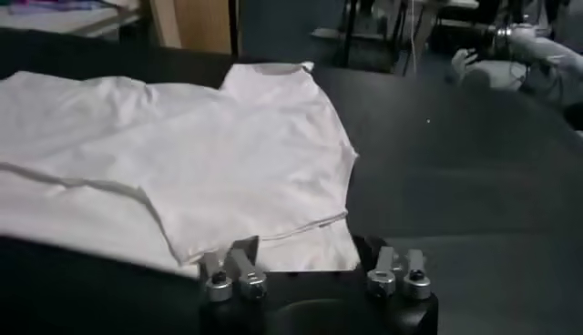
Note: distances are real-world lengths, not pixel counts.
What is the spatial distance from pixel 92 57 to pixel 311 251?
0.658 meters

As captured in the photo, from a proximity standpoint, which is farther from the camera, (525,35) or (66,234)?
(525,35)

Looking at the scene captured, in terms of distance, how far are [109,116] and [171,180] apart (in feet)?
0.619

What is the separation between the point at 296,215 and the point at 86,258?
0.694 ft

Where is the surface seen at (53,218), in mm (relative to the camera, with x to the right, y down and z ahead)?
(-252, 48, 311)

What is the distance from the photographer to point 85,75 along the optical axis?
57.7cm

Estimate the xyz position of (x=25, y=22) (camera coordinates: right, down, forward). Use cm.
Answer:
(-72.3, -40.4, 80.4)

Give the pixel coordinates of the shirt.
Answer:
(183,163)

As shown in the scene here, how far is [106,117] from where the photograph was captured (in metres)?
0.447

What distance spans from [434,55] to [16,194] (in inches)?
142.55

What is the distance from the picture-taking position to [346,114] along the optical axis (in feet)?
1.701

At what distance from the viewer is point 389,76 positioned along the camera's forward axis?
2.123 ft

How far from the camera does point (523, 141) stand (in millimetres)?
484

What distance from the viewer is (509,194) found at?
1.272 ft

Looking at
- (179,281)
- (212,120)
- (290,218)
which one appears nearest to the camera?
(179,281)

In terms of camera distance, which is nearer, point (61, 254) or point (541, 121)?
point (61, 254)

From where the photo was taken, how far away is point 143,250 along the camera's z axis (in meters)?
0.291

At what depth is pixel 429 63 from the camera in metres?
2.999
